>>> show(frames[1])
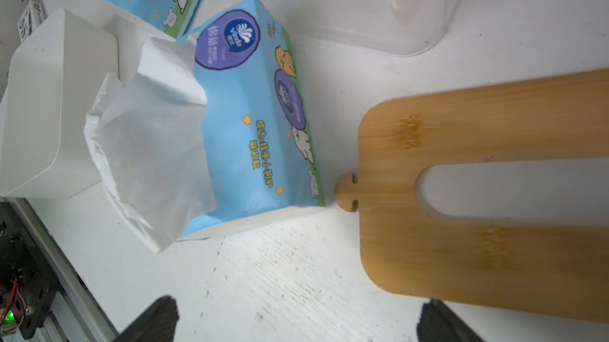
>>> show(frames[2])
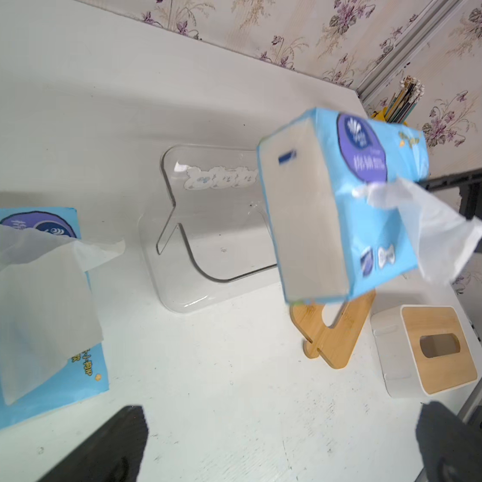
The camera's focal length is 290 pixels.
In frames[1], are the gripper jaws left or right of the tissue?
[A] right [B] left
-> A
